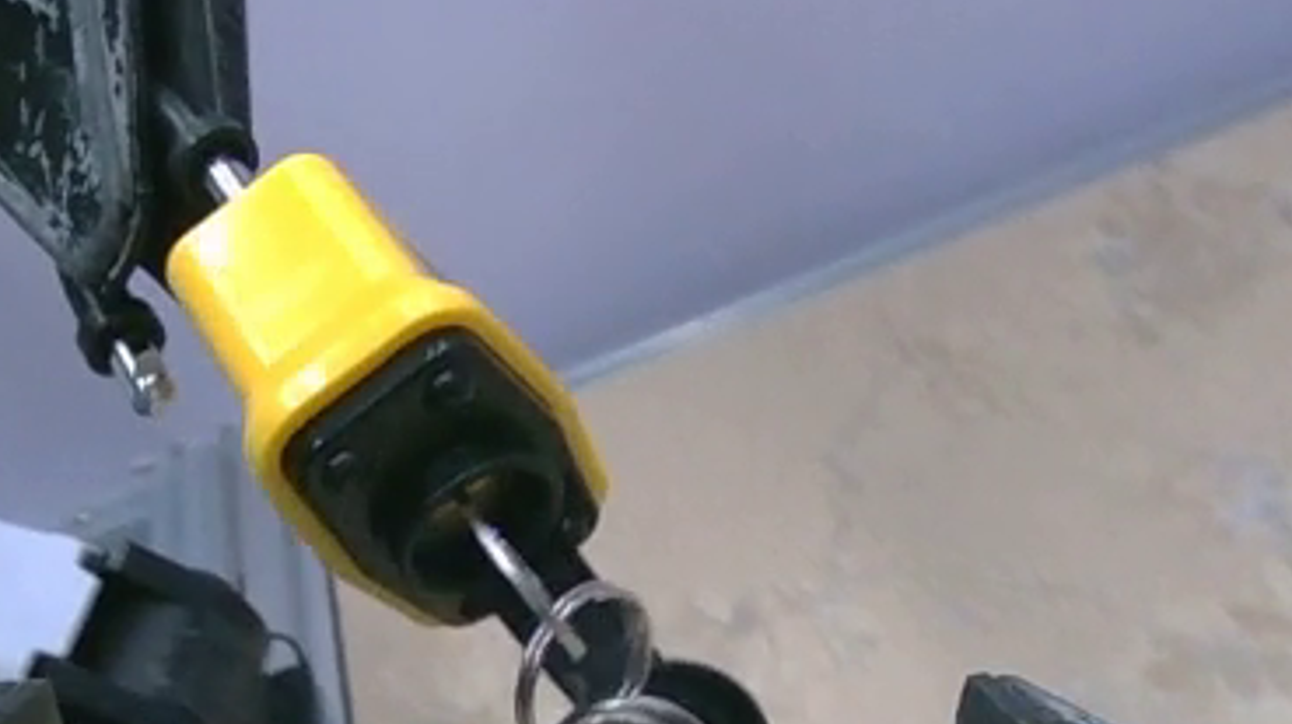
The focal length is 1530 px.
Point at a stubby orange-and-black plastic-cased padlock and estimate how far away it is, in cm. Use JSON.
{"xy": [414, 435], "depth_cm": 14.7}
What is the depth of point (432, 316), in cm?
14.5
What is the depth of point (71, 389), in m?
0.784
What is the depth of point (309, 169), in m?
0.165
